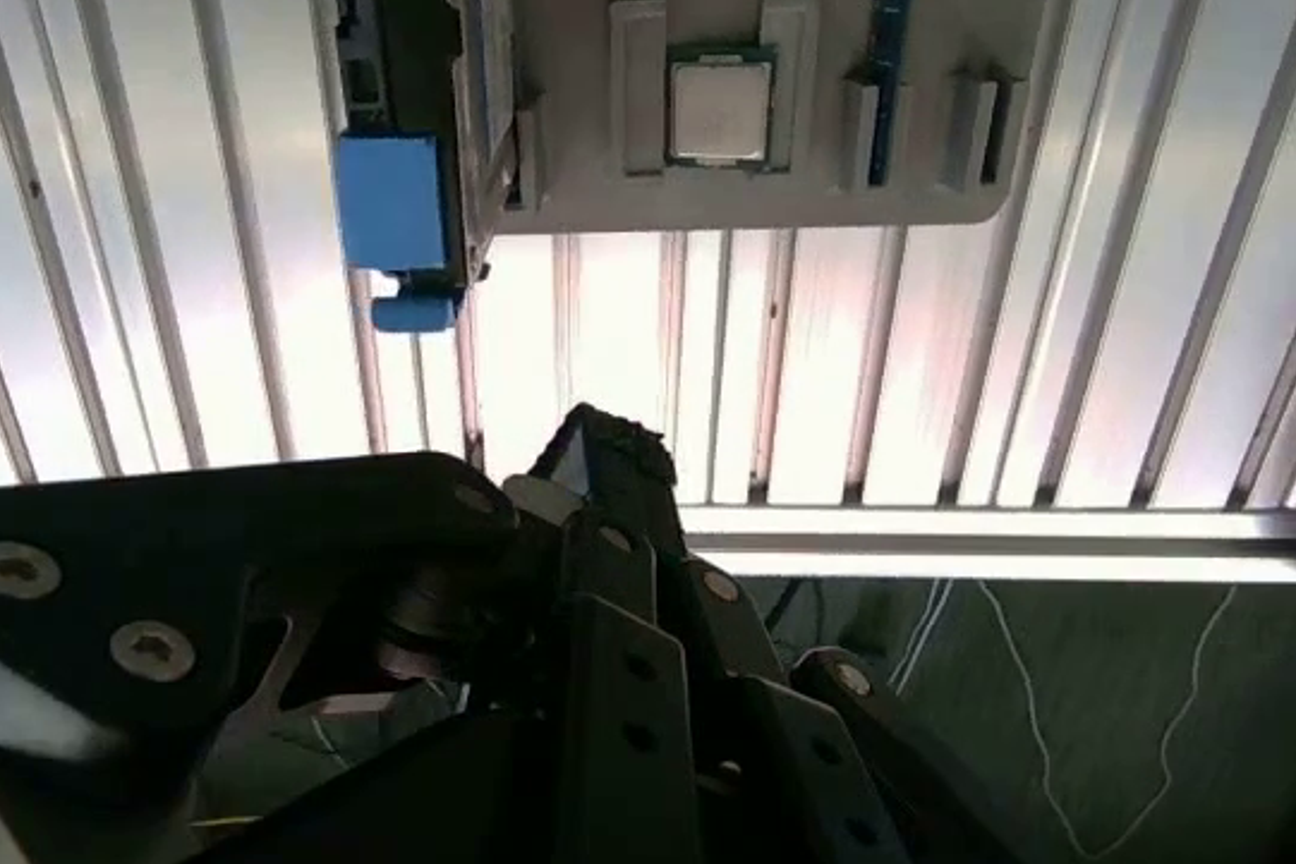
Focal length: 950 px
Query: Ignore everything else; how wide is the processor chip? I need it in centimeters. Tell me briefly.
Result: Just about 3.3 centimeters.
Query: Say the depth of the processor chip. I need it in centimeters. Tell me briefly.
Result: Roughly 30.9 centimeters from the viewpoint.
